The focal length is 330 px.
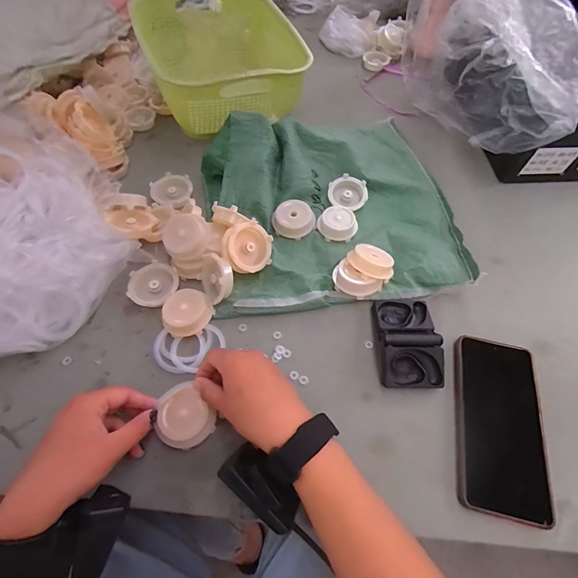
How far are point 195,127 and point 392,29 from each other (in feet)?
1.549

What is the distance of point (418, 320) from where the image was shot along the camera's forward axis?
1.229 feet

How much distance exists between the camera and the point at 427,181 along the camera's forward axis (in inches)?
18.79

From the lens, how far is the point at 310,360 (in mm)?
371

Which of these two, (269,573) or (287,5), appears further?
(287,5)

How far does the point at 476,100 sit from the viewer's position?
1.658 feet

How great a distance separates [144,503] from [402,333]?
0.984 ft

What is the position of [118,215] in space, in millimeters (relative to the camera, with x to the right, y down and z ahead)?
(-222, -96, 432)

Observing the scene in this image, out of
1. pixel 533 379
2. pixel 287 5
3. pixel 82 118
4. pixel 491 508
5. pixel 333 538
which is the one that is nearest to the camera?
pixel 333 538

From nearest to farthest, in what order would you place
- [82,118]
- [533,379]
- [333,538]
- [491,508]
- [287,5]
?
1. [333,538]
2. [491,508]
3. [533,379]
4. [82,118]
5. [287,5]

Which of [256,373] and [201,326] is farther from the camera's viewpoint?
[201,326]

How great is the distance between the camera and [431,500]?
0.992 feet

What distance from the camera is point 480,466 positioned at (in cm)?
31.3

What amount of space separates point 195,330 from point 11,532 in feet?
0.685

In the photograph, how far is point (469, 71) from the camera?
0.495 metres

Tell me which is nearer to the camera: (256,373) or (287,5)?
(256,373)

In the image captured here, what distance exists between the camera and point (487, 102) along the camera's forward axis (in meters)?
0.485

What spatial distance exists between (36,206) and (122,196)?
96 mm

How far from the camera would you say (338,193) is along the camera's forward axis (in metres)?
0.475

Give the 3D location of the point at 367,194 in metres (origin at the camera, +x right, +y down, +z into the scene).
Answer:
(0.111, -0.133, 0.467)

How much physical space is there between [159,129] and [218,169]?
0.179 m

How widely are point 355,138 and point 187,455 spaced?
0.482m

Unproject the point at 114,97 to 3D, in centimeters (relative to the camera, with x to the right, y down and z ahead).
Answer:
(-29.7, -32.6, 56.3)
